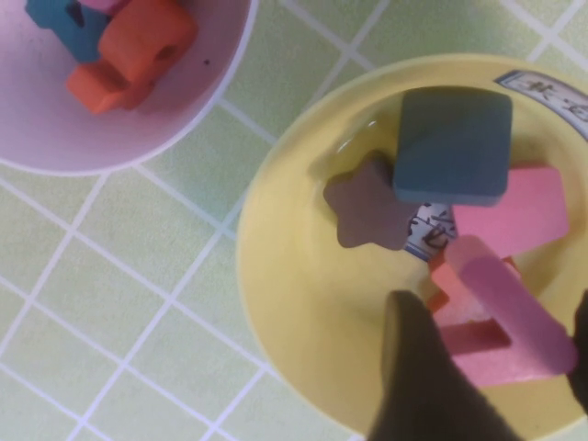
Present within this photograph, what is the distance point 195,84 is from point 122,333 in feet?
0.366

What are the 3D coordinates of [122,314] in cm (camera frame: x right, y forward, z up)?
(-6.9, 23.5, -3.7)

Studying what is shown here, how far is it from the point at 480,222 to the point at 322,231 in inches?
2.18

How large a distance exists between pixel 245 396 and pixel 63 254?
9.7cm

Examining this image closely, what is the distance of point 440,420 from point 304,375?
0.117m

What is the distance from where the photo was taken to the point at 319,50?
0.189 m

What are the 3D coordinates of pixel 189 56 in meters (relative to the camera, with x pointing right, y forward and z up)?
(-0.034, 0.195, 0.060)

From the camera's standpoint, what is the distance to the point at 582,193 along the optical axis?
17.5 centimetres

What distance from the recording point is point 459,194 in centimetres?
17.0

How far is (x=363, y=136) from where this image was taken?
192 millimetres

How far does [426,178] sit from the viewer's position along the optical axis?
0.560 ft

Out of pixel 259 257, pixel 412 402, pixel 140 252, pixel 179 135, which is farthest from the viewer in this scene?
pixel 140 252

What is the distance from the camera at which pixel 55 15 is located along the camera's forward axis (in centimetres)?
18.3

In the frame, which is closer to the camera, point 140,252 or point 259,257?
point 259,257

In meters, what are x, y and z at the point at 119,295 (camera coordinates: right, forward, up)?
(-0.070, 0.233, -0.029)

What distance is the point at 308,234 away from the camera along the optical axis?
206 millimetres

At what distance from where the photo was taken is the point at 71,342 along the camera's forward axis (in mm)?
244

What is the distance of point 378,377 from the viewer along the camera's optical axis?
0.195 metres

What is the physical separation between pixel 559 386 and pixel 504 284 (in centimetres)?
6.8

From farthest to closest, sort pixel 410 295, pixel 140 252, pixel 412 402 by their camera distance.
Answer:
pixel 140 252 → pixel 410 295 → pixel 412 402

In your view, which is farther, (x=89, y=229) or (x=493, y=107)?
(x=89, y=229)

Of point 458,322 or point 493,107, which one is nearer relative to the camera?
point 493,107

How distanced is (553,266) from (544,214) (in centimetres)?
2.3
